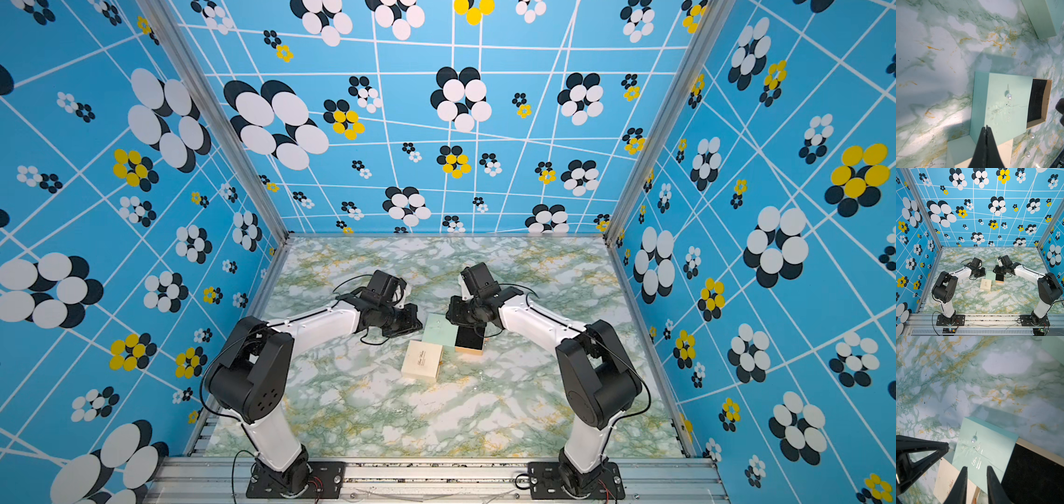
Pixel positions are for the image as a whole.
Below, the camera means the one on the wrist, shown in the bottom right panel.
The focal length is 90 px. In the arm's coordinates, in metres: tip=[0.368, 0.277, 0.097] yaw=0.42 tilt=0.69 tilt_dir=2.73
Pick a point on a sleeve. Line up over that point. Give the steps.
Sleeve: pixel (984, 452)
Spot straight below the gripper: (991, 455)
Gap right in the image ≈ -0.012 m
Gap up in the image ≈ 0.002 m
Image right, in the arm's axes = (cos(yaw), sin(yaw)) = (cos(0.42), sin(0.42)) = (0.913, 0.408)
Image up, in the arm's axes = (-sin(yaw), cos(yaw)) = (-0.408, 0.913)
Move = gap right · image right + gap up · image up = -0.012 · (0.913, 0.408) + 0.002 · (-0.408, 0.913) = (-0.012, -0.003) m
Goal = tip + move = (0.368, 0.277) + (-0.012, -0.003) = (0.356, 0.274) m
Distance to move = √((-0.012)² + (-0.003)²) = 0.012 m
Lined up already (within 0.02 m)? 0.012 < 0.02, so yes
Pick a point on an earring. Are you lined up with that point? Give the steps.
Earring: pixel (973, 440)
Spot straight below the gripper: (991, 455)
Gap right in the image ≈ -0.031 m
Gap up in the image ≈ 0.019 m
Image right, in the arm's axes = (cos(yaw), sin(yaw)) = (cos(0.42), sin(0.42)) = (0.913, 0.408)
Image up, in the arm's axes = (-sin(yaw), cos(yaw)) = (-0.408, 0.913)
Move = gap right · image right + gap up · image up = -0.031 · (0.913, 0.408) + 0.019 · (-0.408, 0.913) = (-0.036, 0.005) m
Goal = tip + move = (0.368, 0.277) + (-0.036, 0.005) = (0.332, 0.282) m
Distance to move = √((-0.036)² + 0.005²) = 0.036 m
Lined up (within 0.02 m)? 0.036 ≥ 0.02, so no
